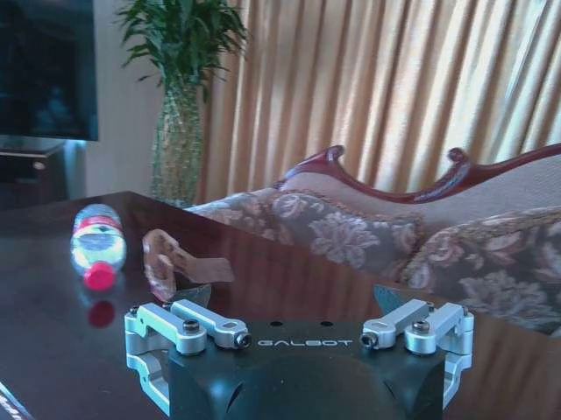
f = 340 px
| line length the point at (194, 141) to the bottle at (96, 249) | 179 centimetres |
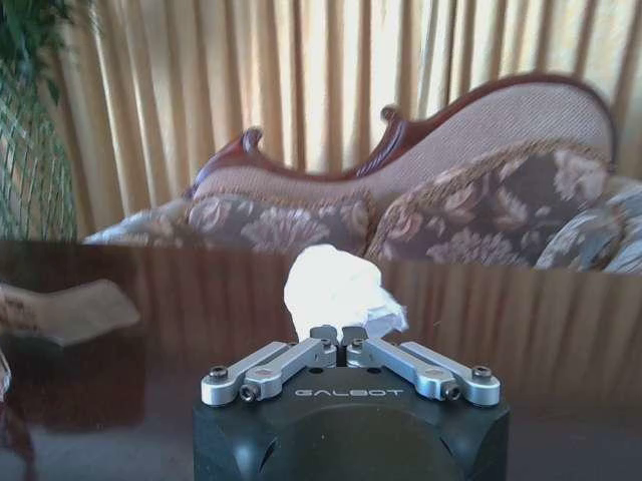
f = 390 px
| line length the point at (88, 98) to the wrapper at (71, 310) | 246 centimetres |
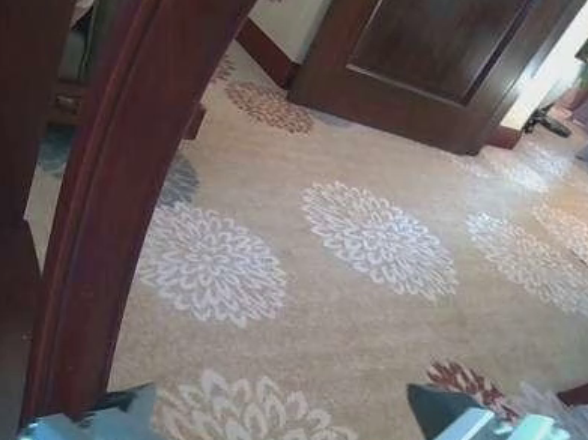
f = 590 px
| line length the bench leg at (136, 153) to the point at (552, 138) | 327 centimetres |
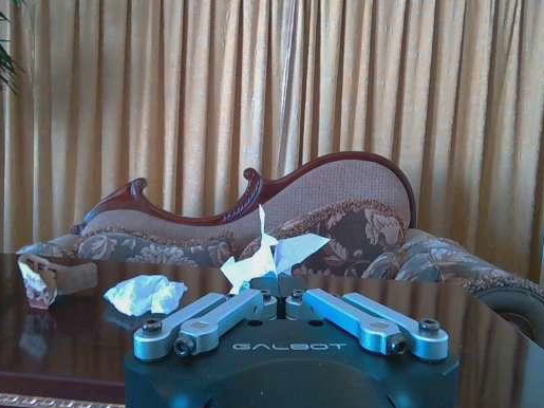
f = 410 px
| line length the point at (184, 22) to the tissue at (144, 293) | 224 centimetres |
